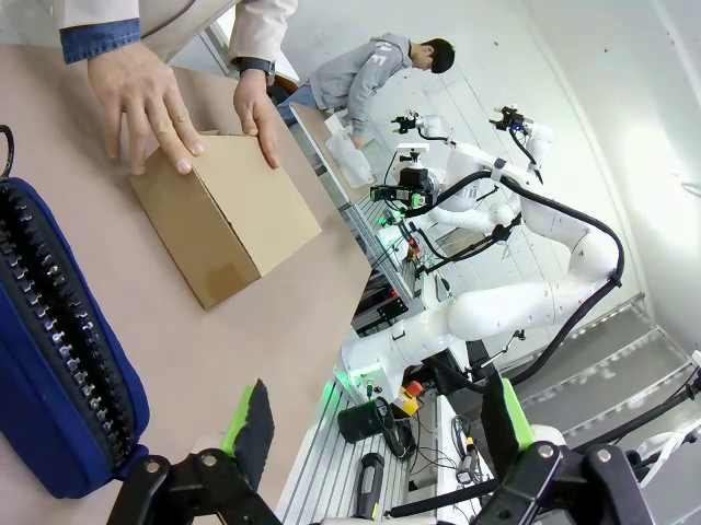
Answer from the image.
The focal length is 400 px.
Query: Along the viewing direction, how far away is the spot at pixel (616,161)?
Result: roughly 279.9 cm
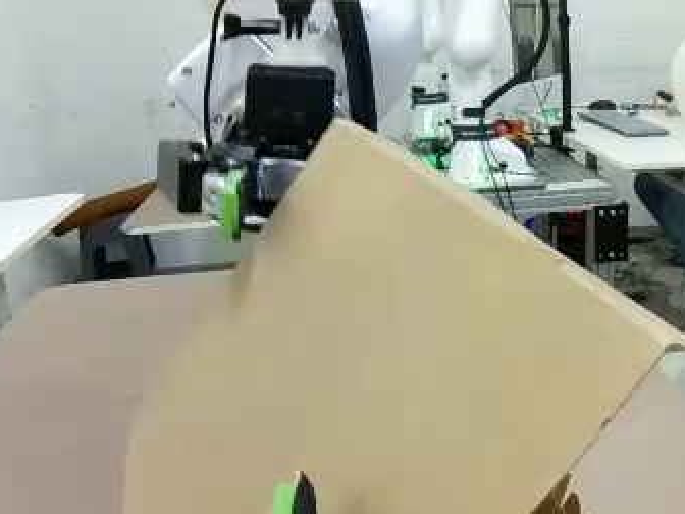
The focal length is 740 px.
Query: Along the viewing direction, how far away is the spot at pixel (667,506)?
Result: roughly 38.5 cm
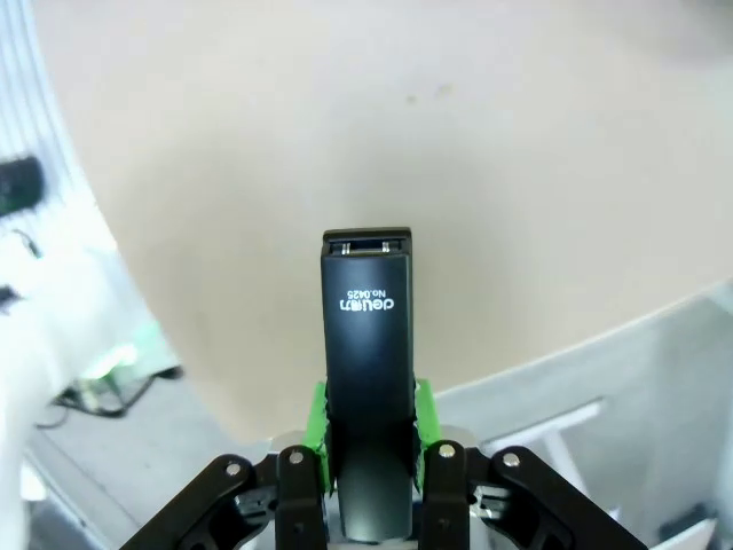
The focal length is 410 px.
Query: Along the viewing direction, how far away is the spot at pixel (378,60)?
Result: roughly 25.0 cm
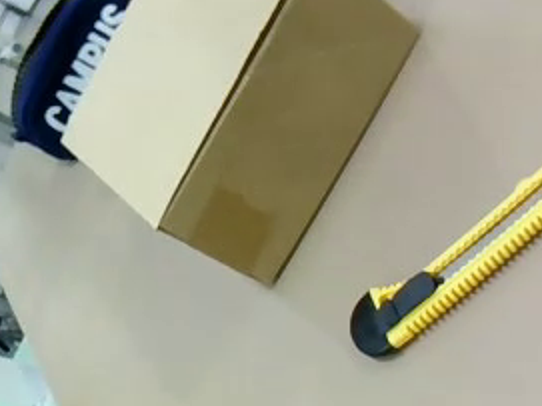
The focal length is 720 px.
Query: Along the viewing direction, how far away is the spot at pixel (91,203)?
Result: roughly 72.2 cm
